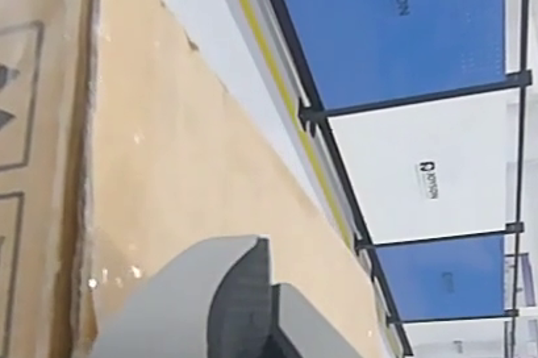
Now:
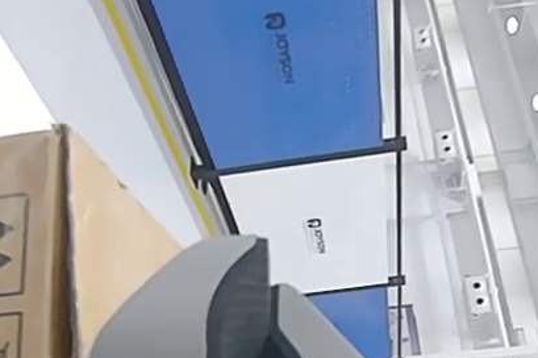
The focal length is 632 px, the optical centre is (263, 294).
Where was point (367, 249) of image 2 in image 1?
[483, 193]
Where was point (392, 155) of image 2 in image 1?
[515, 92]
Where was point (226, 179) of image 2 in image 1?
[336, 121]
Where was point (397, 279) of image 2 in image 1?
[515, 226]
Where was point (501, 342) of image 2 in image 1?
out of view
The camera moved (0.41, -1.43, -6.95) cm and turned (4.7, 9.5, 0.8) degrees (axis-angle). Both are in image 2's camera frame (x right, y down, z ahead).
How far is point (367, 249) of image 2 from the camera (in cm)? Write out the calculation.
Same point in image 1: (483, 193)
Lens distortion: small
With the camera's turn undone = (483, 193) rotated by (-4.7, -9.5, -0.8) degrees = (368, 247)
Parallax in y = 247 − 249 = -2 px, too small to triangulate
Estimated depth ≈ 422.0 cm
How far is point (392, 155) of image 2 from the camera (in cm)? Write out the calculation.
Same point in image 1: (515, 92)
Lens distortion: small
With the camera's turn undone = (515, 92) rotated by (-4.7, -9.5, -0.8) degrees = (394, 154)
Parallax in x = 394 − 392 = 2 px, too small to triangulate
Estimated depth ≈ 345.6 cm
